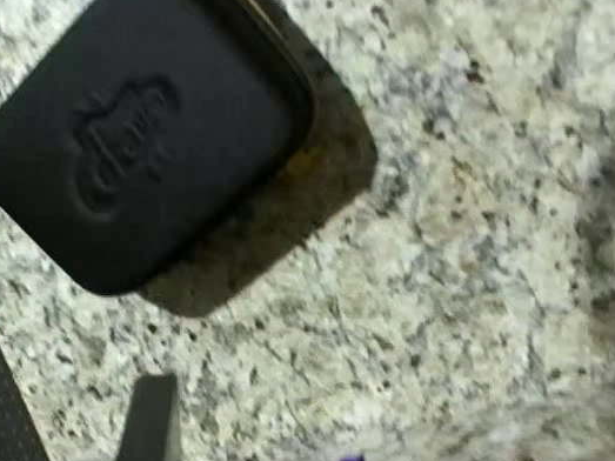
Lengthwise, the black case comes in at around 15 cm.
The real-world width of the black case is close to 11 cm.
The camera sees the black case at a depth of 39 cm.
